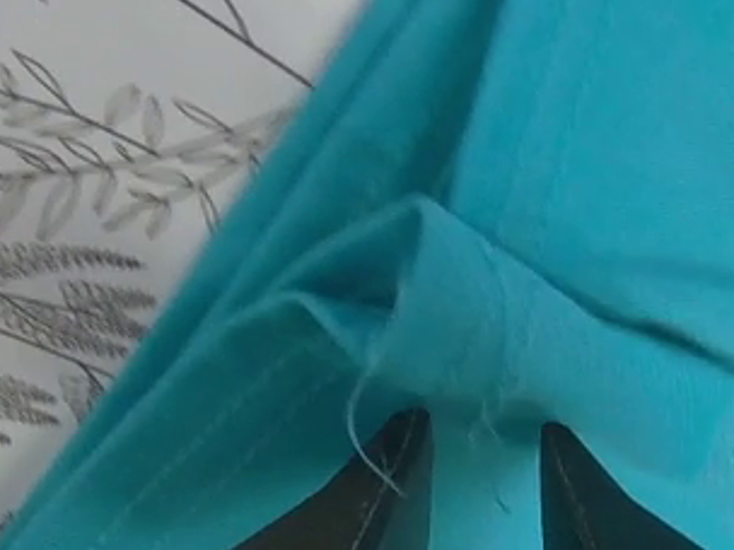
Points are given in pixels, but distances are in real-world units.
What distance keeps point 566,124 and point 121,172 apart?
2.41 inches

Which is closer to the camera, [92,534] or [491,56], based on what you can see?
[491,56]

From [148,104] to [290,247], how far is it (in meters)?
0.026

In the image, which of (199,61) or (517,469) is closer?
(199,61)

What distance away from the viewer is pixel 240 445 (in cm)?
14.6

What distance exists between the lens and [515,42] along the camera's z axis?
0.420 ft

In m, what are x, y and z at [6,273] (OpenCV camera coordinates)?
(-0.049, 0.000, 0.137)

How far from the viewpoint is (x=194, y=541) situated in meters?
0.152

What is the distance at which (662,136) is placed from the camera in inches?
5.35

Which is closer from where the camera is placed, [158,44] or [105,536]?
[158,44]

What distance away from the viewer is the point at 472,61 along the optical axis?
13.0 cm

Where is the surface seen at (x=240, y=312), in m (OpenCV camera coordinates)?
(-0.018, 0.005, 0.138)

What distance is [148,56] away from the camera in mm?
127

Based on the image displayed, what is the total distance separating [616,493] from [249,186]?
0.065m

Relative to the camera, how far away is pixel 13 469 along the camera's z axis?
0.149 meters

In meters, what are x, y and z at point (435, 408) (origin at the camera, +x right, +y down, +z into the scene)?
(0.011, 0.021, 0.146)

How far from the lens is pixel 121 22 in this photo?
125 millimetres

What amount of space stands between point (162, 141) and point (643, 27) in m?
0.067

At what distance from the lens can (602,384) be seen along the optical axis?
0.146 meters

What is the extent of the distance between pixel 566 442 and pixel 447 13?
0.060 meters
